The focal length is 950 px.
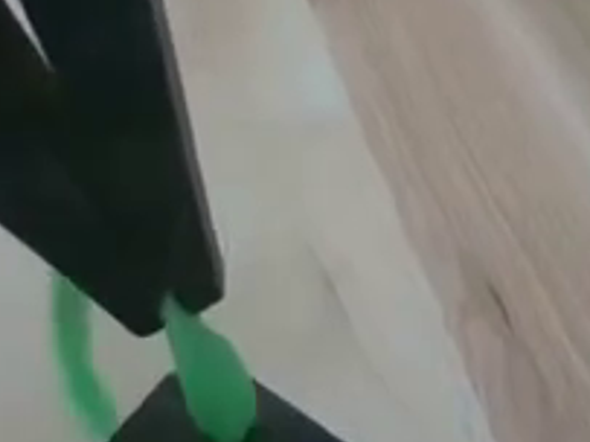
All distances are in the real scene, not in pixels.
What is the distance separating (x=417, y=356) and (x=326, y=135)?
0.061m

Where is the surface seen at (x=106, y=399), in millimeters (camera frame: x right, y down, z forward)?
(-34, 32, 164)

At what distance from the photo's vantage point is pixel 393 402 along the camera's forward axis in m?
0.162

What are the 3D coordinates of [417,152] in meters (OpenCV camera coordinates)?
(0.024, -0.014, 0.205)

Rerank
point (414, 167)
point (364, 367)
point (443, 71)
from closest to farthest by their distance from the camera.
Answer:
1. point (364, 367)
2. point (414, 167)
3. point (443, 71)

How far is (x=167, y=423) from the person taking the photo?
0.090m

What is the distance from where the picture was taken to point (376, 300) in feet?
0.583

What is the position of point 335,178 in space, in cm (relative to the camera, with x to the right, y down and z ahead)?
(0.8, -0.9, 20.1)

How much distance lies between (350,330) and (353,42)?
0.288ft

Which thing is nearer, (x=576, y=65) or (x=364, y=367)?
(x=364, y=367)

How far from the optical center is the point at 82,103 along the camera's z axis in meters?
0.083

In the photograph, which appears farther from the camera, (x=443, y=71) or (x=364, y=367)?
(x=443, y=71)

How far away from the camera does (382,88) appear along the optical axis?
8.70 inches

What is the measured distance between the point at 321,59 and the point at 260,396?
0.144 meters

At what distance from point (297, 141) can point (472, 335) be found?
0.062 meters

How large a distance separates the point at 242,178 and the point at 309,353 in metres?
0.048

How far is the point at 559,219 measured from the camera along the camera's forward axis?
0.190 metres

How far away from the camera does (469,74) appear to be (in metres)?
0.222

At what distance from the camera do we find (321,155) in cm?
20.6

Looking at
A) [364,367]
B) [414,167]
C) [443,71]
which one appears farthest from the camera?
[443,71]

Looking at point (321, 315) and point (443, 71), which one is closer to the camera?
point (321, 315)

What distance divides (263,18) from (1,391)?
0.122 m

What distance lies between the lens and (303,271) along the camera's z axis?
0.602 feet
